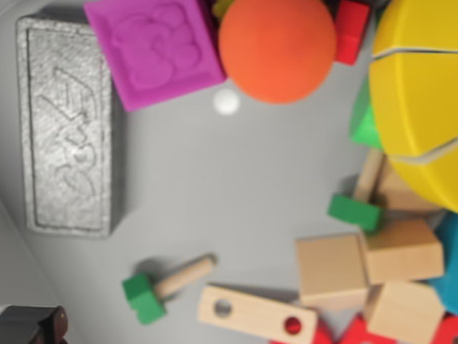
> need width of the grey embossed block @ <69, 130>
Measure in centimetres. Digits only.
4.8
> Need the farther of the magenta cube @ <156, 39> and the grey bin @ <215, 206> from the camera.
grey bin
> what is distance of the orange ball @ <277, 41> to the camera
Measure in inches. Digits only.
9.3
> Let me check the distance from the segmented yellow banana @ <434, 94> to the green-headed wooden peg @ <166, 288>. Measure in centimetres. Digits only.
20.5
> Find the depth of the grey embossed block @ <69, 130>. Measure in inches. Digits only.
11.2
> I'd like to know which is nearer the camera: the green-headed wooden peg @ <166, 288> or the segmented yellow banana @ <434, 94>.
segmented yellow banana
